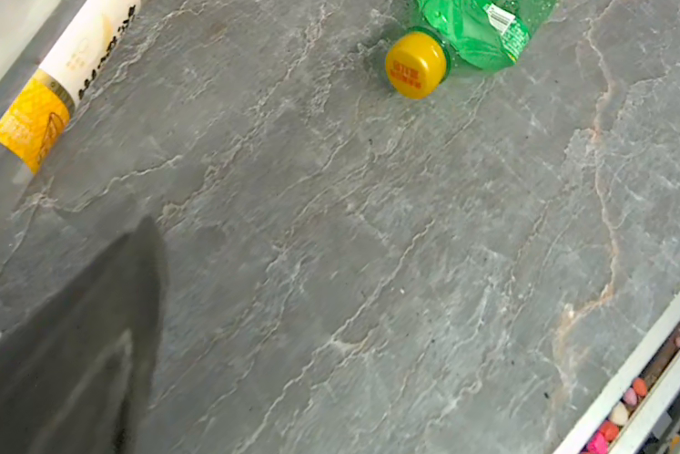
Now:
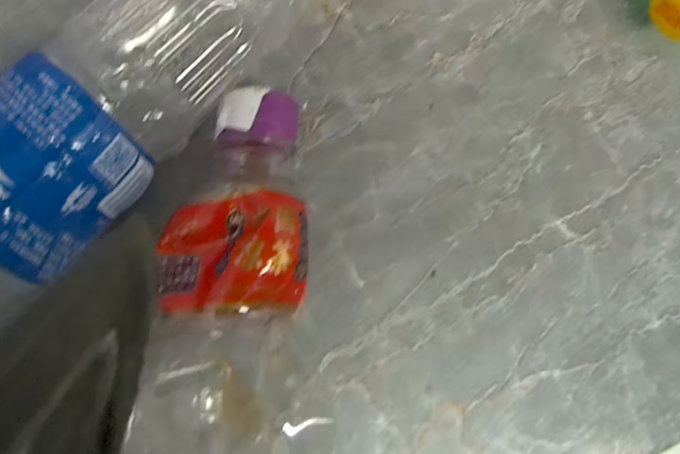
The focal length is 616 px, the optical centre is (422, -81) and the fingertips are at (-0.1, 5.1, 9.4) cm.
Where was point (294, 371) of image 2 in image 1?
out of view
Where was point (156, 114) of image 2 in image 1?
out of view
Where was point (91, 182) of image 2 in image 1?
out of view
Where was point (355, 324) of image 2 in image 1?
out of view
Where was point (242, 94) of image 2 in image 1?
out of view
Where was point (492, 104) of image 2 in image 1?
[239, 238]
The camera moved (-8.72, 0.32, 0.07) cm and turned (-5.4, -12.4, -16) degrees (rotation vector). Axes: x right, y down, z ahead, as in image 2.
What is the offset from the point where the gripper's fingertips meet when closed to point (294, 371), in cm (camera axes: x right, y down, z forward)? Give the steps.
Match in image 1: out of view, so can't triangulate
Depth ≈ 23.7 cm
Right of the camera ≈ -5.0 cm
Down from the camera ≈ 16.3 cm
Offset = (right, down, depth) − fingertips = (-5.0, 16.3, 23.7) − (-0.1, 5.1, 9.4) = (-4.9, 11.2, 14.3) cm
Is that point where the fingertips would close? no
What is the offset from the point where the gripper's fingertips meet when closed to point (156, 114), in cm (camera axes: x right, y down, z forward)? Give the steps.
Match in image 1: out of view, so can't triangulate
Depth ≈ 21.8 cm
Right of the camera ≈ -9.5 cm
Down from the camera ≈ 6.5 cm
Offset = (right, down, depth) − fingertips = (-9.5, 6.5, 21.8) − (-0.1, 5.1, 9.4) = (-9.4, 1.4, 12.4) cm
Is that point where the fingertips would close? no
